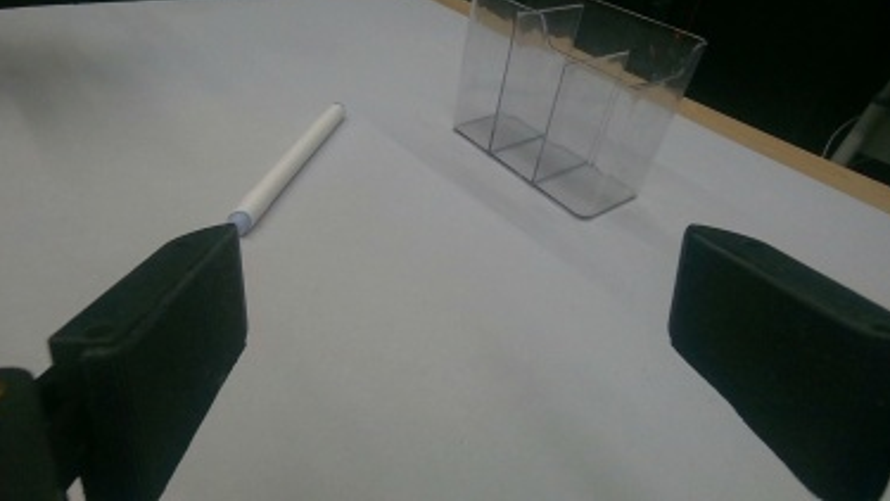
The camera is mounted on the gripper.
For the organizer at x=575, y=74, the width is 13 cm.
